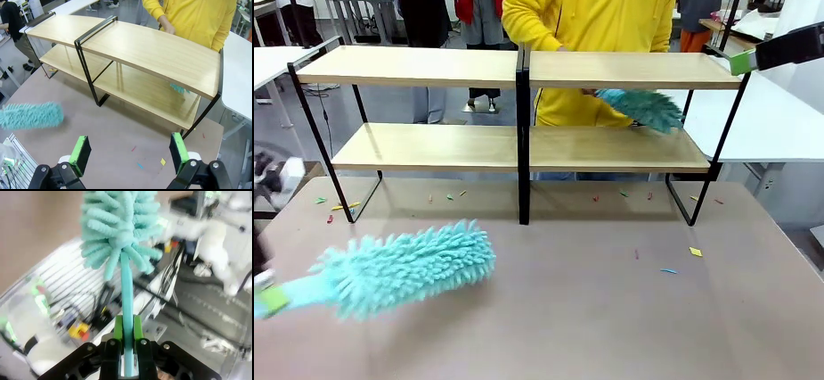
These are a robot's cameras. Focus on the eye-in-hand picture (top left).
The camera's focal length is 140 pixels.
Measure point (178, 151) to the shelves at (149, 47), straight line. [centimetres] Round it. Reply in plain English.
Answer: They're about 33 centimeters apart.
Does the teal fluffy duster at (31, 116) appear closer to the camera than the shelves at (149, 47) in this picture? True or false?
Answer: False
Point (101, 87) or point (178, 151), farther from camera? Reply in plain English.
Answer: Point (101, 87) is farther.
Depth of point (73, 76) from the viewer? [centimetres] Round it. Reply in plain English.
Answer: Roughly 58 centimeters from the viewpoint.
